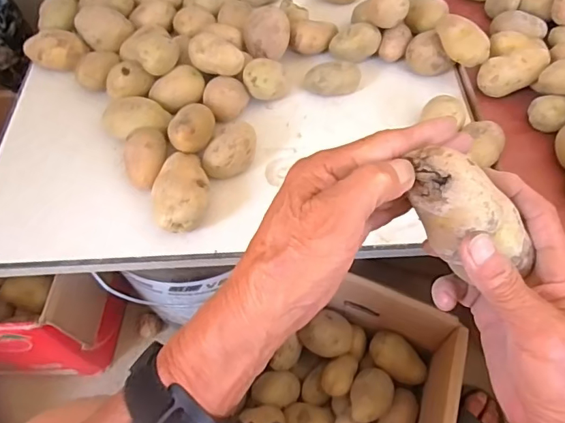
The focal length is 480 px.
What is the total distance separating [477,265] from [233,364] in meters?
0.147

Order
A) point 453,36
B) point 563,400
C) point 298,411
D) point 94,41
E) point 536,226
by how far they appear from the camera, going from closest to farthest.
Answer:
point 563,400 < point 536,226 < point 453,36 < point 94,41 < point 298,411

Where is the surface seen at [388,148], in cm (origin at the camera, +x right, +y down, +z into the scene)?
(6.3, -3.7, 27.5)

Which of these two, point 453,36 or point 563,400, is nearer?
point 563,400

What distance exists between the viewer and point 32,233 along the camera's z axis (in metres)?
0.538

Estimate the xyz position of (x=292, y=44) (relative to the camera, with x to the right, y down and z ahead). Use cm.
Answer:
(1.5, -23.1, 65.2)

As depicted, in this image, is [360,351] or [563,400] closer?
[563,400]

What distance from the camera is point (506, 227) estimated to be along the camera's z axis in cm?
27.6

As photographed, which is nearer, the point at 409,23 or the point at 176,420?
the point at 176,420

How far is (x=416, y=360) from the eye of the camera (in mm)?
720

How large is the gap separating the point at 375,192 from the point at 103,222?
1.246 feet

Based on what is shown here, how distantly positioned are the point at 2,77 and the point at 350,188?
0.837m

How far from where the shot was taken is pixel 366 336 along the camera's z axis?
2.507 ft

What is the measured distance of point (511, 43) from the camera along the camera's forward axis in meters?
0.608

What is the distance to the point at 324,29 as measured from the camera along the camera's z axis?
2.138 ft

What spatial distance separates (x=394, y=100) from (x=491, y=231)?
0.390 m

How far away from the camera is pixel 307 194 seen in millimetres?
262

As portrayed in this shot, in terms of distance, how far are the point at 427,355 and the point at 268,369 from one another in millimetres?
239

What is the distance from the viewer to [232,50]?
1.912ft

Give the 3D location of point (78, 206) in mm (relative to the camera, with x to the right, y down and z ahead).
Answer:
(-223, -8, 559)

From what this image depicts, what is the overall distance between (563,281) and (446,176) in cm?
10.0

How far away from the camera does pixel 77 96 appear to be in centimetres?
62.6

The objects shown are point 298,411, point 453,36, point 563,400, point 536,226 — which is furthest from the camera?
point 298,411
